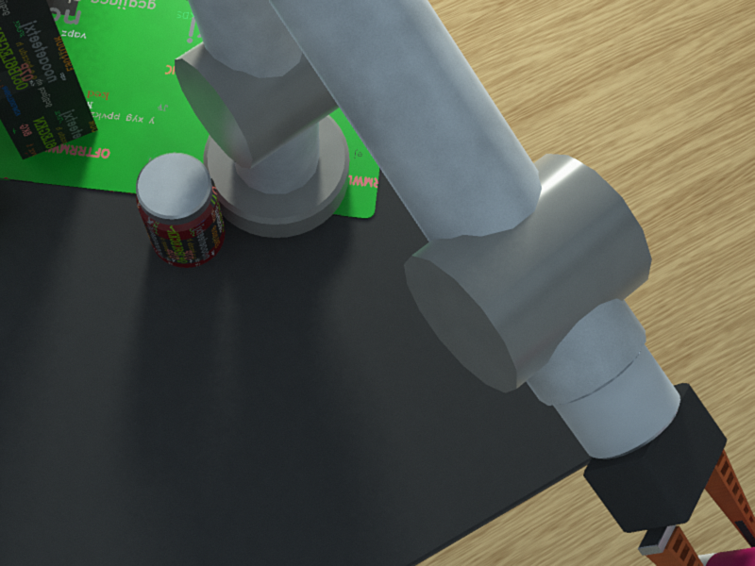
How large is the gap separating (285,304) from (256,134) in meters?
0.192

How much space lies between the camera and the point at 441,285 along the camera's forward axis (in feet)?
1.935

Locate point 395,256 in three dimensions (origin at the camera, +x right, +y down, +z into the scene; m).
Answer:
(0.016, -0.024, 0.933)

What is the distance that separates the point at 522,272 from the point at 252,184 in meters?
0.390

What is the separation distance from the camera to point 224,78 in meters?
0.752

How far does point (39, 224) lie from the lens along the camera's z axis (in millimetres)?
930

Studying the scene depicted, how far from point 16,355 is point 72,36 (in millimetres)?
316

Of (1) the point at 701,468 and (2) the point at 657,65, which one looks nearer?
(1) the point at 701,468

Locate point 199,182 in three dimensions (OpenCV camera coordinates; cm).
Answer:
(-14.1, -8.0, 84.1)

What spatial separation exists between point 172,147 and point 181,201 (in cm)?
14.4

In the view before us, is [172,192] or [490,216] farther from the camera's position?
[172,192]

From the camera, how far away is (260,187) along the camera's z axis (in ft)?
2.958

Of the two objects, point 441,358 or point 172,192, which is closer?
point 172,192

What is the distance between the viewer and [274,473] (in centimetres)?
85.6

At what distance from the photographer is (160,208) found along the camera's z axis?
831 mm

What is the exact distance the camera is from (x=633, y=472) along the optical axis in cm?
60.5

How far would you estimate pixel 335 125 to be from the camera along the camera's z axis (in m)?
0.938
